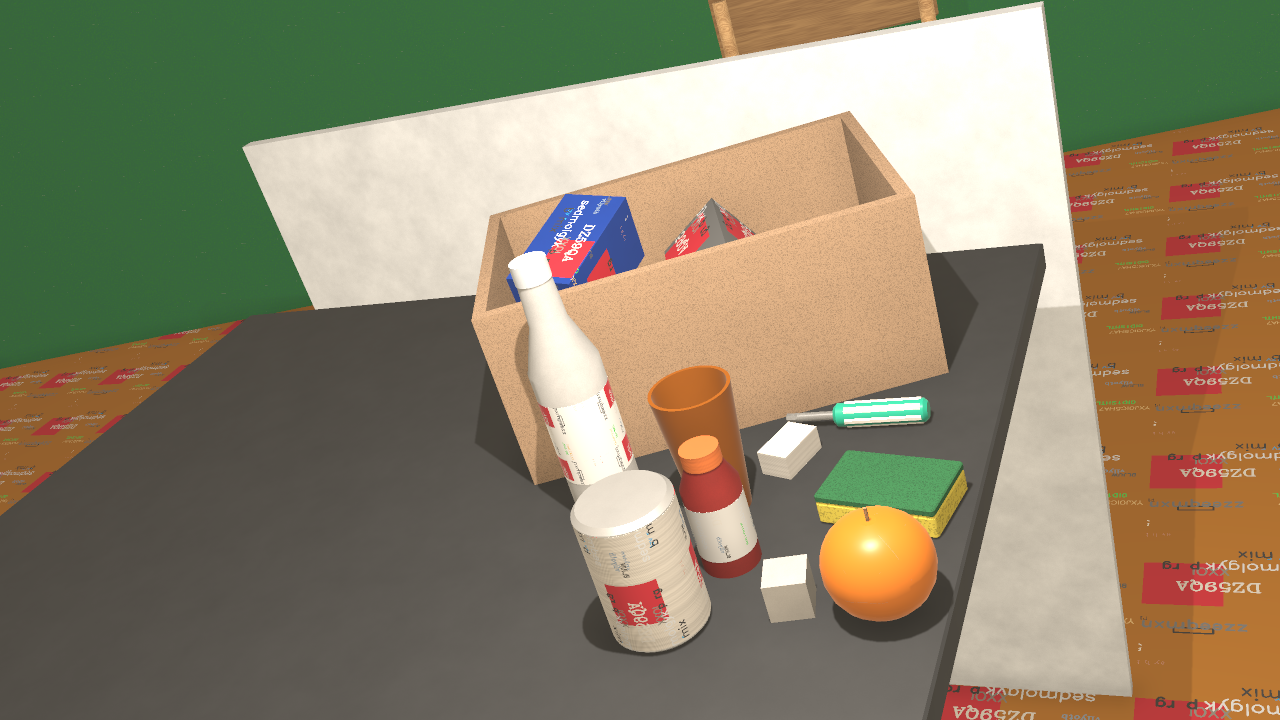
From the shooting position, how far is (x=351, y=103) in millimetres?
3604

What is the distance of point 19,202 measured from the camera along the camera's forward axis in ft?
12.982

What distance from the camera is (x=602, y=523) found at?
81.2cm

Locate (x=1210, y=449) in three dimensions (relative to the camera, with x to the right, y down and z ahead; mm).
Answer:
(970, 152, 2072)

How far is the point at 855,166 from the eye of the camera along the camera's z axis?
1205mm

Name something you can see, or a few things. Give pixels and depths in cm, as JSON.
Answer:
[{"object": "sponge", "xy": [893, 487], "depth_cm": 89.9}, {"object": "screwdriver", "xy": [872, 412], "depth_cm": 101.4}]

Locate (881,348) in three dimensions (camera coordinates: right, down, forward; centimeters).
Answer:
(20.9, -1.0, 105.3)

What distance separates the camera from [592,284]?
3.338 ft

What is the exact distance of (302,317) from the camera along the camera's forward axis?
65.00 inches

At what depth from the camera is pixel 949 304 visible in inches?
46.21

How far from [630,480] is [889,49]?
689 millimetres

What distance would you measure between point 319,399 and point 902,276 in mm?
705

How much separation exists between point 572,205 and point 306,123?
276.4cm

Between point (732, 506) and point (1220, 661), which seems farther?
point (1220, 661)

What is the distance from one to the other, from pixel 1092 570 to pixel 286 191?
122.0 cm

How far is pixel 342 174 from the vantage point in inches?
66.71

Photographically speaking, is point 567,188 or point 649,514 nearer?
point 649,514

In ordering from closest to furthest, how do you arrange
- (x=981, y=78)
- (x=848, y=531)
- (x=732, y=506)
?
(x=848, y=531)
(x=732, y=506)
(x=981, y=78)
